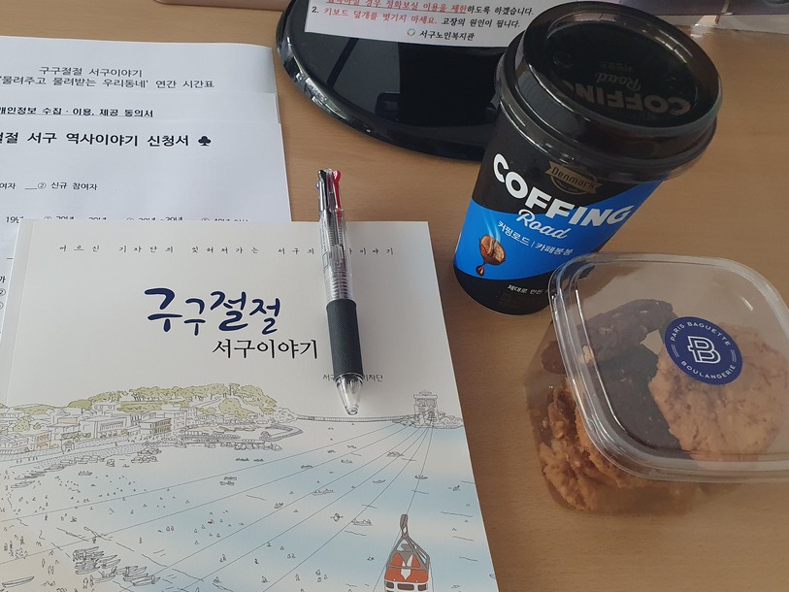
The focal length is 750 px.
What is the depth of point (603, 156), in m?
0.284
